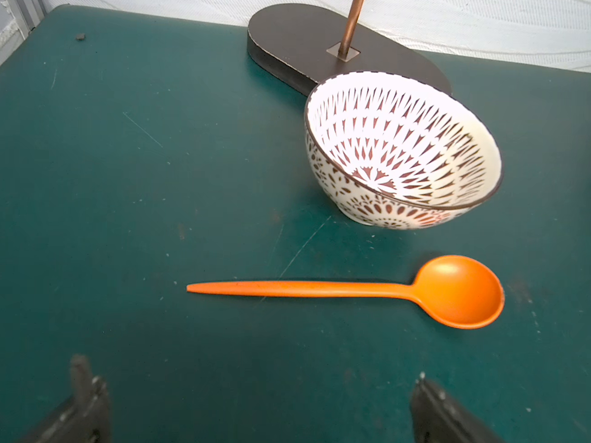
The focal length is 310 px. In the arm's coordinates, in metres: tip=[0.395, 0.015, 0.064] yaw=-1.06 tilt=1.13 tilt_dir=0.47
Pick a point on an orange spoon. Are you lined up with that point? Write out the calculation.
Orange spoon: pixel (350, 290)
Where the gripper would land if it went straight down: (251, 420)
Offset right in the picture ≈ 0.054 m
Offset up in the picture ≈ 0.059 m
Picture right, in the arm's axes = (cos(yaw), sin(yaw)) = (cos(-1.06), sin(-1.06)) = (0.489, -0.872)
Picture up, in the arm's axes = (-sin(yaw), cos(yaw)) = (0.872, 0.489)
Move = offset right × picture right + offset up × picture up = 0.054 × (0.489, -0.872) + 0.059 × (0.872, 0.489) = (0.078, -0.018) m
New position = tip + move = (0.395, 0.015) + (0.078, -0.018) = (0.473, -0.003) m
Length of the move = √(0.078² + (-0.018)²) = 0.080 m
Lined up (within 0.02 m)? 0.080 ≥ 0.02, so no
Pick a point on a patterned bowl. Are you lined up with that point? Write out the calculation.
Patterned bowl: pixel (397, 148)
Where the gripper would land if it went straight down: (251, 420)
Offset right in the picture ≈ 0.098 m
Offset up in the picture ≈ 0.153 m
Picture right, in the arm's axes = (cos(yaw), sin(yaw)) = (cos(-1.06), sin(-1.06)) = (0.489, -0.872)
Picture up, in the arm's axes = (-sin(yaw), cos(yaw)) = (0.872, 0.489)
Move = offset right × picture right + offset up × picture up = 0.098 × (0.489, -0.872) + 0.153 × (0.872, 0.489) = (0.181, -0.011) m
New position = tip + move = (0.395, 0.015) + (0.181, -0.011) = (0.576, 0.004) m
Length of the move = √(0.181² + (-0.011)²) = 0.181 m
Lined up (within 0.02 m)? 0.181 ≥ 0.02, so no
